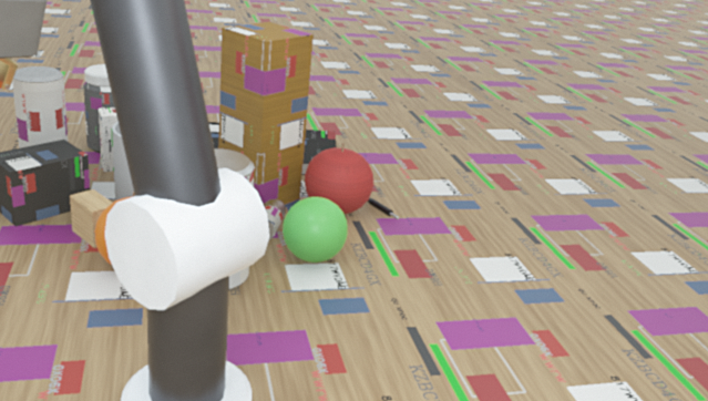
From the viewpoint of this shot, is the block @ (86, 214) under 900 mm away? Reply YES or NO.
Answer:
YES.
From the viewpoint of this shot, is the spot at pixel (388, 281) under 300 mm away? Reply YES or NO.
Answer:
NO.
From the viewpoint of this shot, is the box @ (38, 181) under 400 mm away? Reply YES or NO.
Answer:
NO.
